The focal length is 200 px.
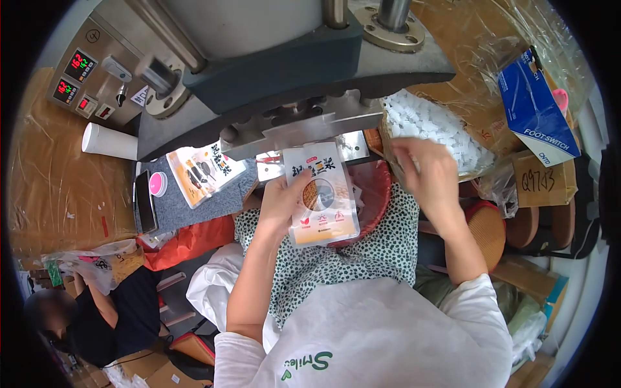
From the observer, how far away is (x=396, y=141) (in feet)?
0.753

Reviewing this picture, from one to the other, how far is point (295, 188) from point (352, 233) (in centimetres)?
11.0

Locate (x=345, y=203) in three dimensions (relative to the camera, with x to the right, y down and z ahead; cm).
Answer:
(5.2, 1.4, 29.9)

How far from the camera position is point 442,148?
0.209 metres

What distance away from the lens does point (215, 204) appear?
37.1 cm

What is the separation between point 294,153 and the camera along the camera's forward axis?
1.038 feet

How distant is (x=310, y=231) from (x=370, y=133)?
21.6 centimetres

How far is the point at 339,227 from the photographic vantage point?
0.296 m

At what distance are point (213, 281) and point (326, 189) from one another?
0.505 m

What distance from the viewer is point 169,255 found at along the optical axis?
0.552 meters

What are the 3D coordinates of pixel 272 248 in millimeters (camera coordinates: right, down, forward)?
(-59, 80, 288)

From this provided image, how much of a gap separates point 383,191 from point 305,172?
32.8cm

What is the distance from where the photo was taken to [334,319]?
0.230m

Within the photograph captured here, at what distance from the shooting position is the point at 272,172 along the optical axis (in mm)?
375

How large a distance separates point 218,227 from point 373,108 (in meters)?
0.708

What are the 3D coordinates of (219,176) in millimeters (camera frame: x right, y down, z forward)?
(-185, -38, 370)

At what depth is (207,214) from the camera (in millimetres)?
369

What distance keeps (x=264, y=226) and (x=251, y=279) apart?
0.091 metres
